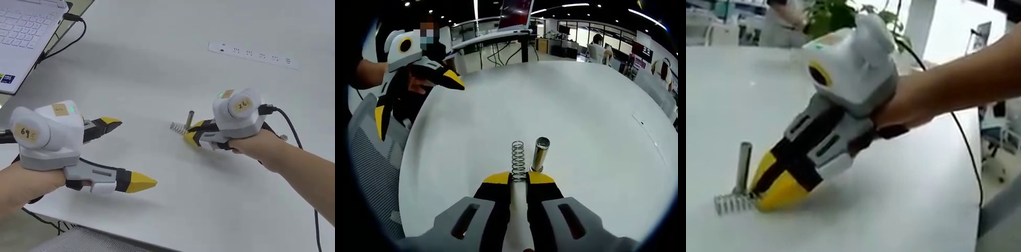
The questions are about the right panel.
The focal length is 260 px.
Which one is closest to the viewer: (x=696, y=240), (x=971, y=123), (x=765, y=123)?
(x=696, y=240)

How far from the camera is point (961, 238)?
0.28 m

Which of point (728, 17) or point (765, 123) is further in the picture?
point (728, 17)

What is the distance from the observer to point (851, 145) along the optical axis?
22.8cm

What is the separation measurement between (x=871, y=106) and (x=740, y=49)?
110.9cm

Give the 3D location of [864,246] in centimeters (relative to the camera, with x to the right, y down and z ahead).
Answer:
(1.5, 11.3, 22.9)

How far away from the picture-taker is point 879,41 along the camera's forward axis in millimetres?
198

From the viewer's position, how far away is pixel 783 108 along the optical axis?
51.0cm

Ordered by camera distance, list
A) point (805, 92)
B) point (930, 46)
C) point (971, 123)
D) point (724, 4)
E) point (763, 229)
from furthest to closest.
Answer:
point (930, 46) > point (724, 4) > point (971, 123) > point (805, 92) > point (763, 229)

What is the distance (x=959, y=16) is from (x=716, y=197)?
5265 mm

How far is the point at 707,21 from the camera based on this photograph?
8.334 feet

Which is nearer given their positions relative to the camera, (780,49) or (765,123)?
(765,123)

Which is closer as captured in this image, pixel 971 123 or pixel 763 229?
pixel 763 229

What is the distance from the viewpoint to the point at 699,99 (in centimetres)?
43.4

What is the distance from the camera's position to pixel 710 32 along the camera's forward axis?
264.0 centimetres

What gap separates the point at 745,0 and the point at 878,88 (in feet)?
17.50

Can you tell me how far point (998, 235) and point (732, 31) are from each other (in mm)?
3493

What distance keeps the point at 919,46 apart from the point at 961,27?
3.167 ft

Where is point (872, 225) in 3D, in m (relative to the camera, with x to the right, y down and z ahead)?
(0.023, 0.104, 0.261)

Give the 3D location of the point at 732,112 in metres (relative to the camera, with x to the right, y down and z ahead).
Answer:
(-0.214, -0.027, 0.421)

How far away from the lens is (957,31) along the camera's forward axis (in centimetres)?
451.3

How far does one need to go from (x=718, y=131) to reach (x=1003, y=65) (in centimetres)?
38.5

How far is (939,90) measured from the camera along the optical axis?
252 mm
